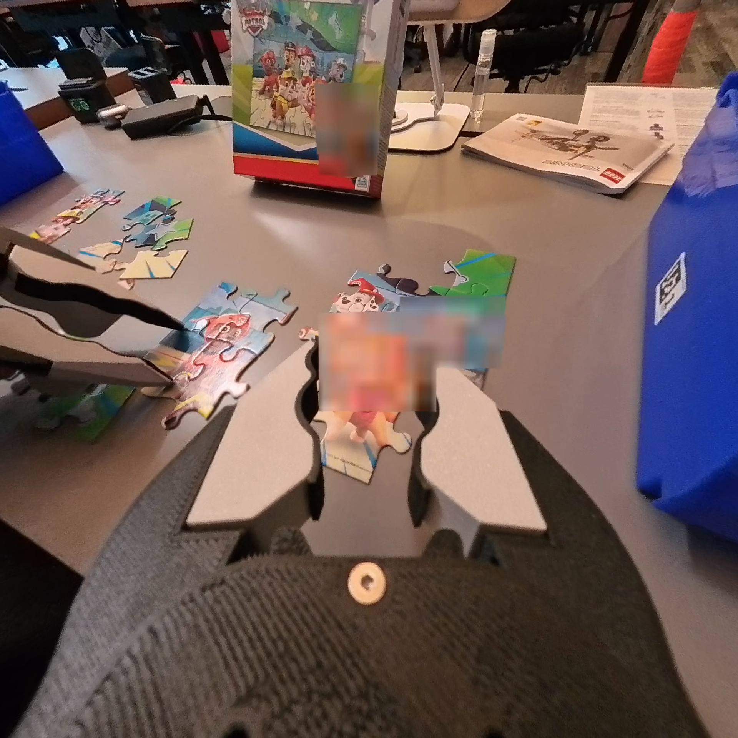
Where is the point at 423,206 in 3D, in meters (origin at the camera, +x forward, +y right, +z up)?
(0.341, 0.060, 0.179)

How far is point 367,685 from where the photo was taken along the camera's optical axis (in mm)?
40

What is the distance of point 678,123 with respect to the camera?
39.5 cm

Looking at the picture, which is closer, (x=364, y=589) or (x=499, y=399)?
(x=364, y=589)

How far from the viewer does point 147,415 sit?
8.62 inches

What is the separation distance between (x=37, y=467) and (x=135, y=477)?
7.2 cm

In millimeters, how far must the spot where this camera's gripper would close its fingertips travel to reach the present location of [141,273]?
292

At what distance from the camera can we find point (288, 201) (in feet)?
1.217

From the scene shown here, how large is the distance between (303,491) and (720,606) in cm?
19.9

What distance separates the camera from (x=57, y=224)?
386mm

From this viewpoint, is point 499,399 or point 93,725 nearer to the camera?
point 93,725

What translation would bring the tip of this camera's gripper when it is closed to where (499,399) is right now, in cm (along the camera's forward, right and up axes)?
(5.0, 8.6, -3.4)

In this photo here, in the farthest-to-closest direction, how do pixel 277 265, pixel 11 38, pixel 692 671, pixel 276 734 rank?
1. pixel 11 38
2. pixel 277 265
3. pixel 692 671
4. pixel 276 734

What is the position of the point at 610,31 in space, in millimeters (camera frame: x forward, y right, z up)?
(2547, 1987, 2775)

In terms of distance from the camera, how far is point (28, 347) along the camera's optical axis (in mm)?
172

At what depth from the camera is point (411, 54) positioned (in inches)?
116.20

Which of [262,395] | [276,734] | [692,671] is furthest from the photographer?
[692,671]

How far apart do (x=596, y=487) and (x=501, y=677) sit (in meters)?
0.168

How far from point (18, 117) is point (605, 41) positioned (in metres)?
4.144

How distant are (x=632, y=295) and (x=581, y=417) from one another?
12.8 cm

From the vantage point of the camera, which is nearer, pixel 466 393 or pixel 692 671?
pixel 466 393

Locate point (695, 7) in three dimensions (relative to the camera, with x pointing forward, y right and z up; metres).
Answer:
(1.595, 1.680, 1.862)

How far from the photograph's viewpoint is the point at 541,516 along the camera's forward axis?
64mm

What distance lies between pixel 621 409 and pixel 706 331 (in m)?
0.064

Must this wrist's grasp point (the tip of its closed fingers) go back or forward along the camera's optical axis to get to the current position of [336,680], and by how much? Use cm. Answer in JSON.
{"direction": "back", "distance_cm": 11.2}

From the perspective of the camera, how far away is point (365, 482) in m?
0.181

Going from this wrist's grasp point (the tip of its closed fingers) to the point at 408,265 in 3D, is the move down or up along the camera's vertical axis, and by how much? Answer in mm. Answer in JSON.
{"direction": "up", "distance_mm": 82}
